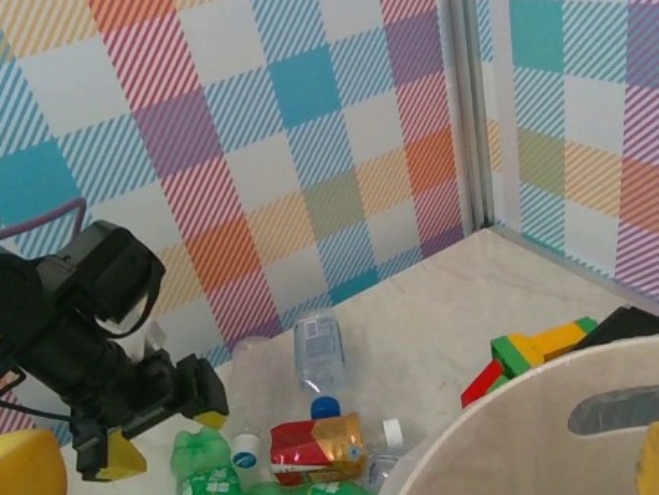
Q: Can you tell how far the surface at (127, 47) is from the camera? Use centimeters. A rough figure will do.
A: ~63 cm.
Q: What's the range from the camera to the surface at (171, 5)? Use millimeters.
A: ~639 mm.
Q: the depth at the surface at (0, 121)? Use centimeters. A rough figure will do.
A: ~61 cm.
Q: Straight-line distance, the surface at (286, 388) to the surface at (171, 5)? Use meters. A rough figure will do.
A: ~0.46 m.
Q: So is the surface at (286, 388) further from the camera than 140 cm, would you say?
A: No.
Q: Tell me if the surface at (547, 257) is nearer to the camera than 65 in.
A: Yes.
